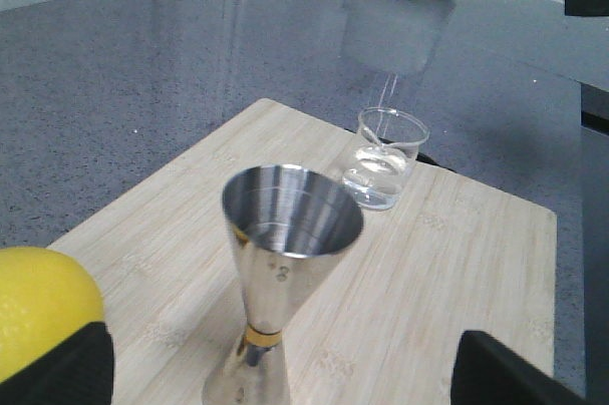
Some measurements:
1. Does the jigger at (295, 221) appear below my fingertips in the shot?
no
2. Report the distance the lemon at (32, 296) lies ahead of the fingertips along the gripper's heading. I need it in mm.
roughly 64 mm
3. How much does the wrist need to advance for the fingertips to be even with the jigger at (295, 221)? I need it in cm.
roughly 6.7 cm
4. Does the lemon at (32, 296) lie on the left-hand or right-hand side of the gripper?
left
